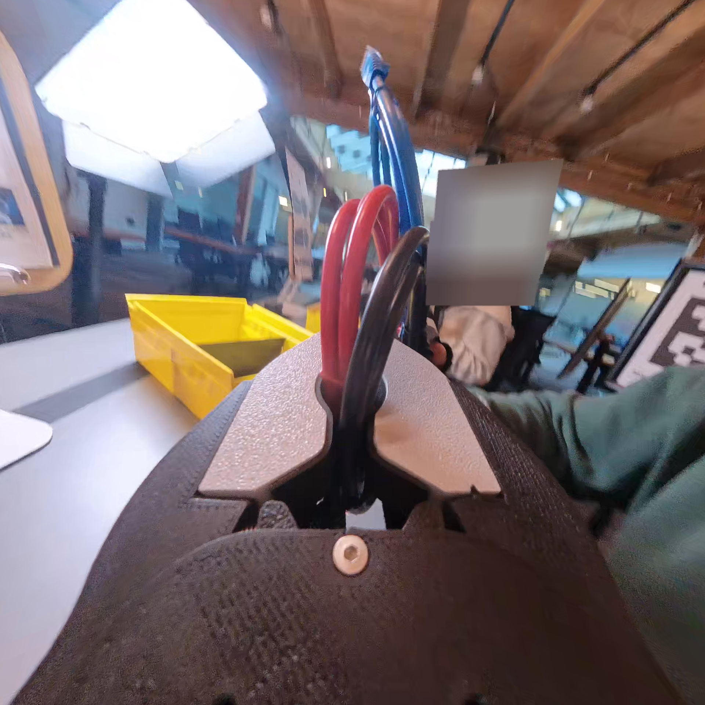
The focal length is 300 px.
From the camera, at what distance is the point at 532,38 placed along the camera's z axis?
287.6cm

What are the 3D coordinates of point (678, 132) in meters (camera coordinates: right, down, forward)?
(3.812, -2.580, 3.460)

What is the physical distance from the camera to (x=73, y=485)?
10.13 inches

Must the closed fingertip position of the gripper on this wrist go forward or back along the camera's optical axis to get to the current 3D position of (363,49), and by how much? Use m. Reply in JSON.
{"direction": "forward", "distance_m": 3.528}

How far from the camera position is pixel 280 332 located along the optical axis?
55.9 centimetres

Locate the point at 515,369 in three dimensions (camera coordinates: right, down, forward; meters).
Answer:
(0.643, 0.067, 1.168)

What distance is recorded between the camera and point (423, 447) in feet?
0.241

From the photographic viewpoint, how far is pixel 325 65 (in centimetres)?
378.1

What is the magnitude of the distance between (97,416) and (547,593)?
1.450 feet

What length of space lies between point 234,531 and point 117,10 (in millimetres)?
576

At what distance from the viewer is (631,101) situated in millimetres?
3294

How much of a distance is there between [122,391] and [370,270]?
307.9 cm

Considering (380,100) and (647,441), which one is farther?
(647,441)

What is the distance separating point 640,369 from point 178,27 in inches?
39.59

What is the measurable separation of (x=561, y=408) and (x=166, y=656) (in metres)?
0.501

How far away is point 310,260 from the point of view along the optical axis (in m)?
1.339

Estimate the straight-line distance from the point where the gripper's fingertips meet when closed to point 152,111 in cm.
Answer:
61.2

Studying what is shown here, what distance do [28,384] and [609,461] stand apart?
71.4 cm

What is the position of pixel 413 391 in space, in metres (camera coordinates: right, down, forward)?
(0.019, 0.012, 0.091)

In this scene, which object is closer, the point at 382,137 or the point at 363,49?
the point at 382,137

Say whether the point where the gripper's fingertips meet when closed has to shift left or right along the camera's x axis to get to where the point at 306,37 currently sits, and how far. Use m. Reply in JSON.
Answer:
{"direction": "left", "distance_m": 0.577}

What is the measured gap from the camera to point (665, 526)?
10.16 inches

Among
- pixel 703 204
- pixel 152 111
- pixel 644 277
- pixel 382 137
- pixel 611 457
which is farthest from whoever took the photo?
pixel 644 277

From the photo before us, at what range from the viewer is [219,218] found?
4.249 meters

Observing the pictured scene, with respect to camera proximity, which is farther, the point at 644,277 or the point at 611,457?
the point at 644,277

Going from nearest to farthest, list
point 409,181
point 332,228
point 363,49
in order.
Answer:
1. point 332,228
2. point 409,181
3. point 363,49

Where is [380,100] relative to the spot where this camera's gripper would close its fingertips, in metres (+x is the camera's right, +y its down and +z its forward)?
(0.014, -0.116, 0.003)
